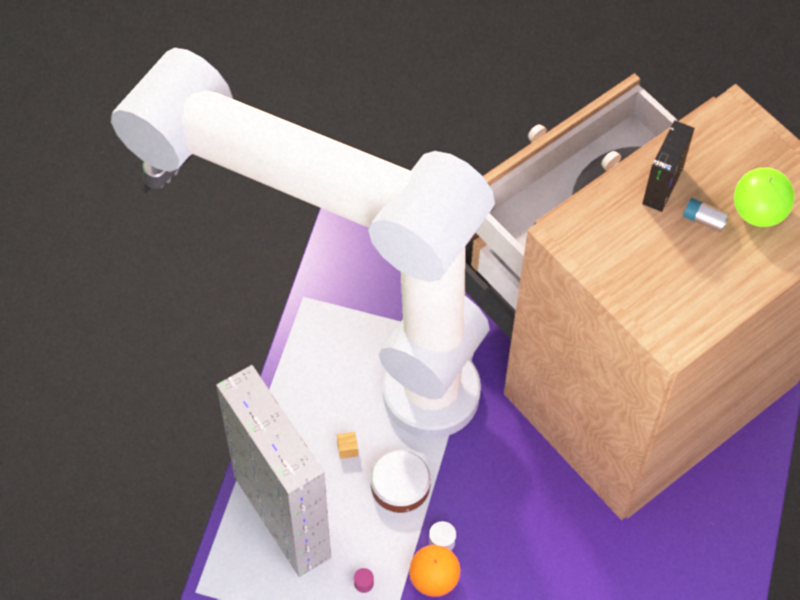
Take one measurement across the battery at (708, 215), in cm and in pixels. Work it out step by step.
Physical size ≈ 5.1 cm
Opposite edges: (686, 206), (725, 223)
Apparent size = √((725 - 686)² + (223 - 206)²) = 43 px
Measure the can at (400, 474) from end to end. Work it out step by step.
Physical size ≈ 8.9 cm
Opposite edges: (400, 450), (400, 512)
Apparent size = 512 - 450 = 62 px
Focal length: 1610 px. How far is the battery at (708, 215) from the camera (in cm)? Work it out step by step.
Depth = focal length × physical size / apparent size = 1610 × 5.1 / 43 = 191.0 cm
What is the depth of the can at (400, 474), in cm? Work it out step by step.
Depth = focal length × physical size / apparent size = 1610 × 8.9 / 62 = 231.1 cm
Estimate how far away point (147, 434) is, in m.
3.072
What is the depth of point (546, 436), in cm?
232.7
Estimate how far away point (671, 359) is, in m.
1.893
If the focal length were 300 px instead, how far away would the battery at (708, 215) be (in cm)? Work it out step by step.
Depth = focal length × physical size / apparent size = 300 × 5.1 / 43 = 35.6 cm
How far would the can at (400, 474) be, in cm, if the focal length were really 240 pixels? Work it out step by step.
Depth = focal length × physical size / apparent size = 240 × 8.9 / 62 = 34.5 cm
